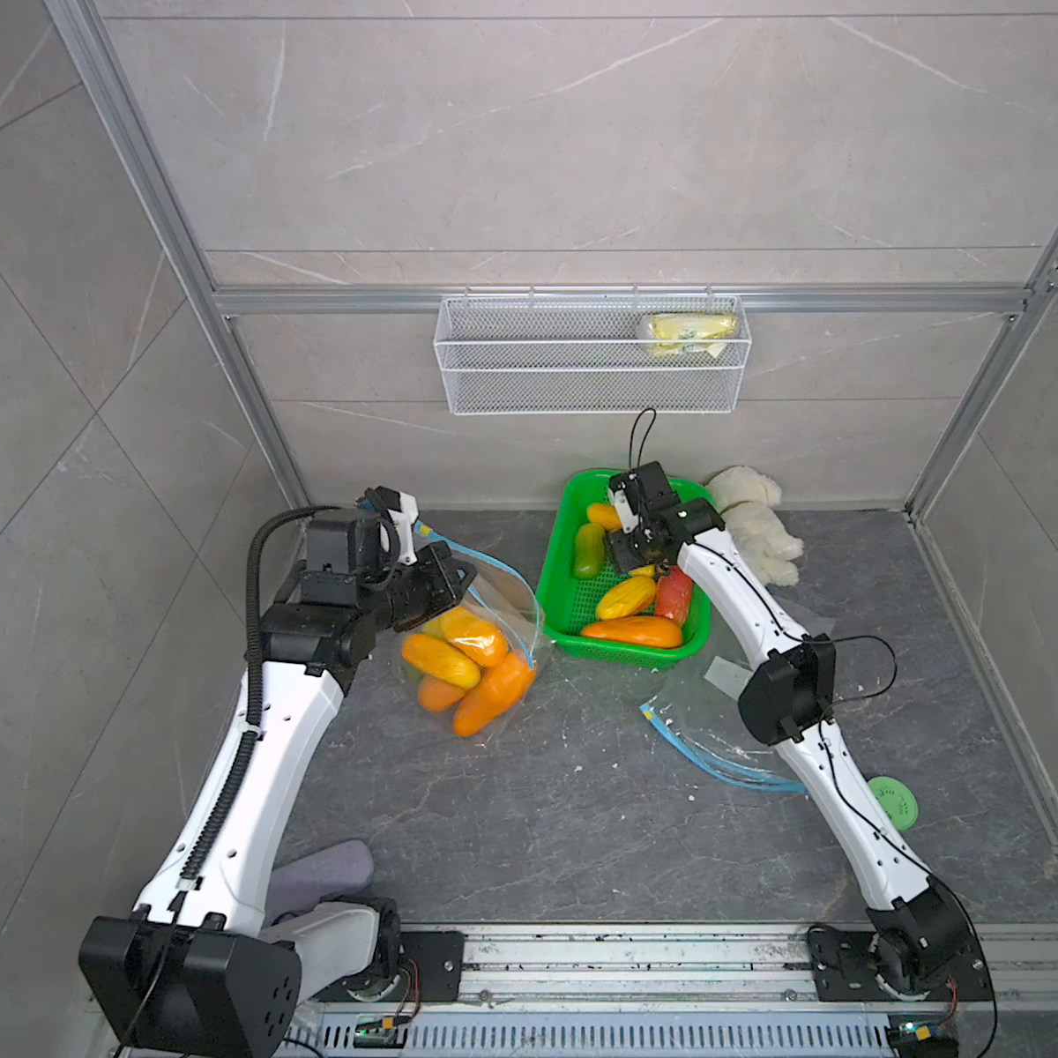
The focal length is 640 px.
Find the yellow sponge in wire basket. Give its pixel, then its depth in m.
(668, 332), 0.869 m
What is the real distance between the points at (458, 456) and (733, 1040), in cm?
95.2
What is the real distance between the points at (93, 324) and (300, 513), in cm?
39.6
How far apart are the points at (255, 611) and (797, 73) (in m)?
0.822
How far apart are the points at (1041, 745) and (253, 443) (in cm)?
134.9
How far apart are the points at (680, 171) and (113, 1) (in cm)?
65.2
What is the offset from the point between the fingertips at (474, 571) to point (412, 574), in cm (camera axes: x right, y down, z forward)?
-4.6, 0.1, -10.5
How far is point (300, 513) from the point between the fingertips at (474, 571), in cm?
21.6
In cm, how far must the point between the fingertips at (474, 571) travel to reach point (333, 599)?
21.9
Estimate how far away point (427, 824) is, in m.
0.863
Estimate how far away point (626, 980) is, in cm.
74.3
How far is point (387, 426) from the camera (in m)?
1.129
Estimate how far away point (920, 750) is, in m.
0.929
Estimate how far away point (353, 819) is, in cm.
86.7
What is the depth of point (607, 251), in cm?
89.4
